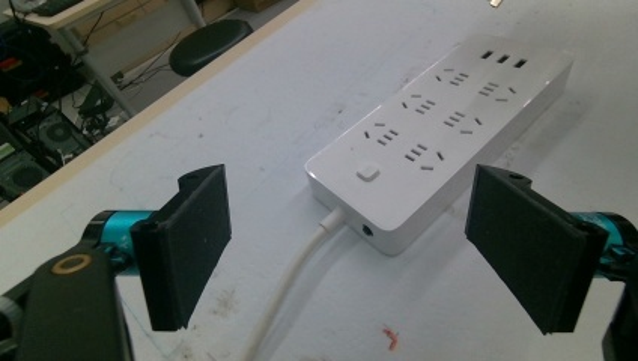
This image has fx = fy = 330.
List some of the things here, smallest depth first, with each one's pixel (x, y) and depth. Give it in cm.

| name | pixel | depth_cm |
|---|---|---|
| white power strip | [396, 170] | 21.5 |
| white desk | [262, 109] | 35.3 |
| black stool | [200, 47] | 112.6 |
| white desk | [146, 33] | 173.9 |

